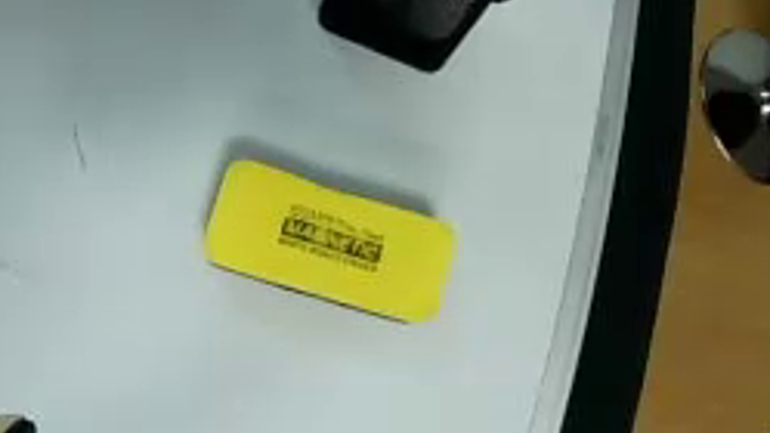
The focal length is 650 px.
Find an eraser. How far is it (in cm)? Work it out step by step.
Position in the image: (332, 239)
Opposite edges: (210, 205), (446, 281)
Size in the image = √((446 - 210)² + (281 - 205)²) = 248 px
Real size ≈ 11.1 cm
Depth = focal length · real size / size in the image = 650 · 11.1 / 248 = 29.1 cm
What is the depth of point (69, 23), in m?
0.307
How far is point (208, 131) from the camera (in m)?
0.312
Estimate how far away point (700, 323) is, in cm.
123.3
